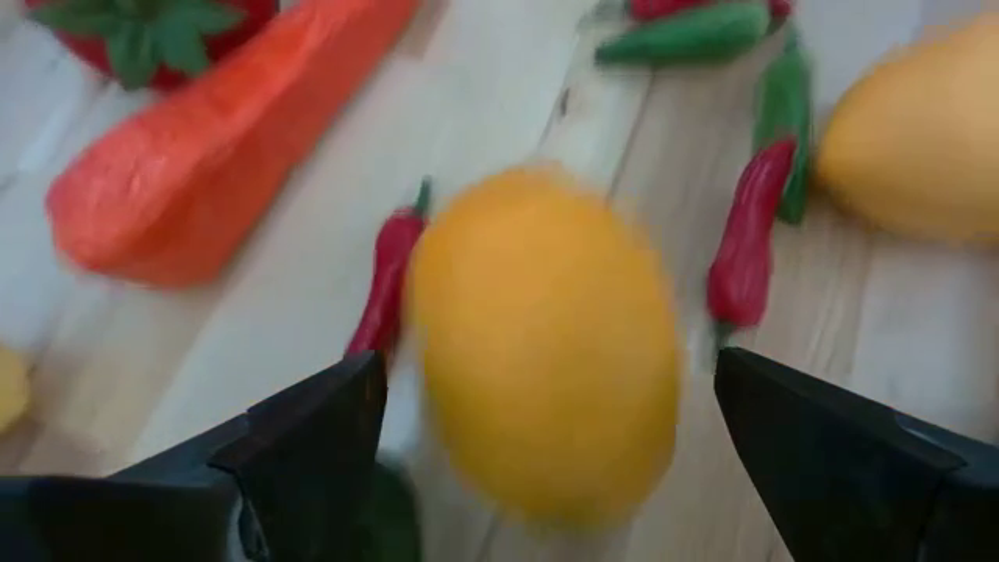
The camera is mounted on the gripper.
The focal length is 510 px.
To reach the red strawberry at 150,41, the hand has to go left.
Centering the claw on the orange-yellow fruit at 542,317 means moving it 0.3 cm to the left and 1.7 cm up.
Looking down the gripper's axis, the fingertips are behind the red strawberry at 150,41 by 5.0 cm.
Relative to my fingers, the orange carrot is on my left.
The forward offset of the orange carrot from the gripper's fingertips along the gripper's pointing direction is 2.6 cm.
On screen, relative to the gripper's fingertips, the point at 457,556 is lower.
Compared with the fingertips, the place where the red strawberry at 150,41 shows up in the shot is higher.
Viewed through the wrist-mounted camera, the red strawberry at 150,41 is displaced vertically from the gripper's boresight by 7.1 cm up.
